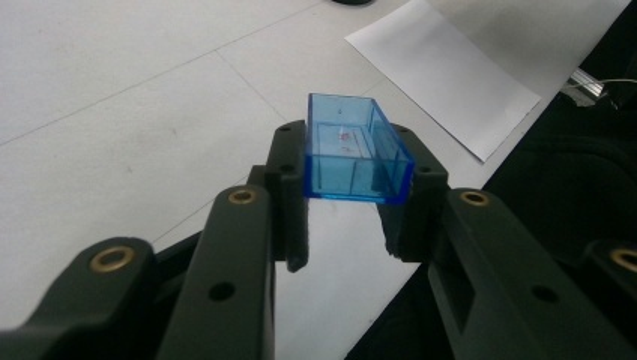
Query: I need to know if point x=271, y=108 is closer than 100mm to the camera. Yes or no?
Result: no
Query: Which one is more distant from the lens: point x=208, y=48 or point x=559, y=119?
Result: point x=559, y=119
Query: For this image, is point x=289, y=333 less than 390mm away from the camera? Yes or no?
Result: yes
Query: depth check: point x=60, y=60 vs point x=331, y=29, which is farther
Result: point x=331, y=29
